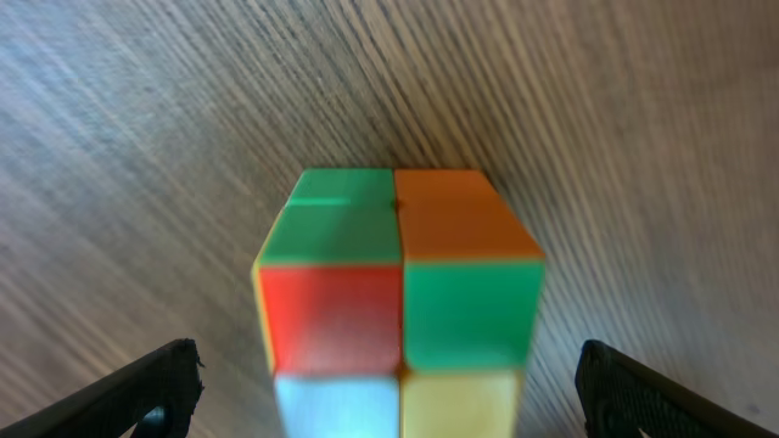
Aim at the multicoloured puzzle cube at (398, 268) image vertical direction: up
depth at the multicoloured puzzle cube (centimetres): 6.6
